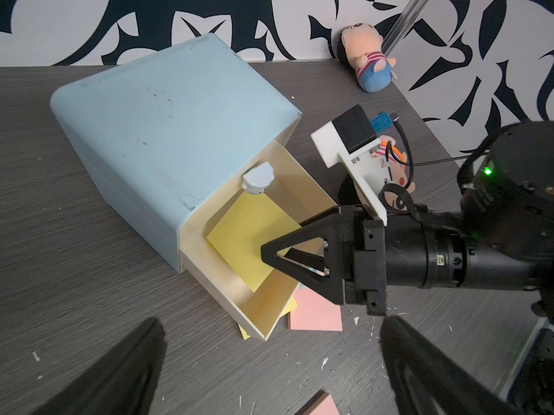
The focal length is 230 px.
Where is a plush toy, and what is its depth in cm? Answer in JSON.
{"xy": [360, 42], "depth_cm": 57.2}
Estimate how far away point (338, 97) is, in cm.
58.0
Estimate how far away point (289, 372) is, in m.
0.28
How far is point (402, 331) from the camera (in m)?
0.08
